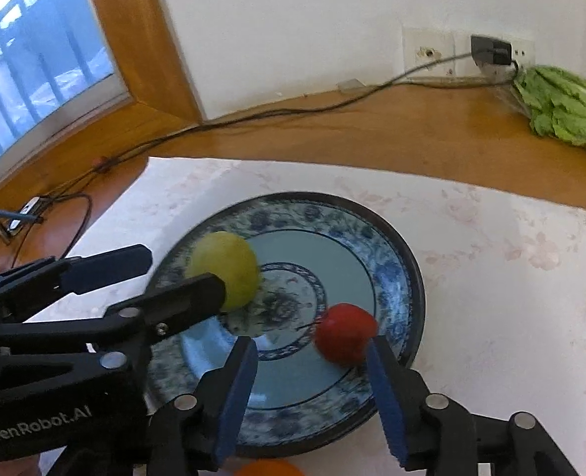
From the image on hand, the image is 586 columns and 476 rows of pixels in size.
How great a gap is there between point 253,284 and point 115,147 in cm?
44.2

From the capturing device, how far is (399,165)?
272mm

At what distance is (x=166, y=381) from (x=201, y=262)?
72mm

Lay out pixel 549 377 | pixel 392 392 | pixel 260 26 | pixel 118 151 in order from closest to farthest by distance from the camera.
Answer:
pixel 392 392 → pixel 549 377 → pixel 260 26 → pixel 118 151

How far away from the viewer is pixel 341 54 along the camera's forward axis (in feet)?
1.32

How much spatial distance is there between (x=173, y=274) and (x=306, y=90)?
366 millimetres

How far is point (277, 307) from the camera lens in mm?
179

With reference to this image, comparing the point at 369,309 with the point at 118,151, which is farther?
the point at 118,151

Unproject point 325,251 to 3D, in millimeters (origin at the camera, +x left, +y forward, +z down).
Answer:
(-21, 199, 9)

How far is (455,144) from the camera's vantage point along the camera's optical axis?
0.921 feet

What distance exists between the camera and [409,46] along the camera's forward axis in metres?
0.38

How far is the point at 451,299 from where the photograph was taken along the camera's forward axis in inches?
6.29

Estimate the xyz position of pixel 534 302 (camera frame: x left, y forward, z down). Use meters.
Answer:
(-0.146, 0.141, 0.036)

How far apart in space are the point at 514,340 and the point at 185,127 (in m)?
0.50

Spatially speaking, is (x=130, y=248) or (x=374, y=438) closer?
(x=374, y=438)

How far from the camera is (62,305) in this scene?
23.1 cm

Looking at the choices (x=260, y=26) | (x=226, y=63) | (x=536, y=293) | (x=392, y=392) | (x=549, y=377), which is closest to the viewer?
(x=392, y=392)

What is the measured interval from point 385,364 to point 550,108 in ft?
1.33

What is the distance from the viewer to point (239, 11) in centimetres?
34.4

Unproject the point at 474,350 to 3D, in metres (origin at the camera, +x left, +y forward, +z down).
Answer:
(-0.096, 0.135, 0.059)

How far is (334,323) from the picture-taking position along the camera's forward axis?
0.14m

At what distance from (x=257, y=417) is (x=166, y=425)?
8.1 centimetres

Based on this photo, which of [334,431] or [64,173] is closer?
[334,431]
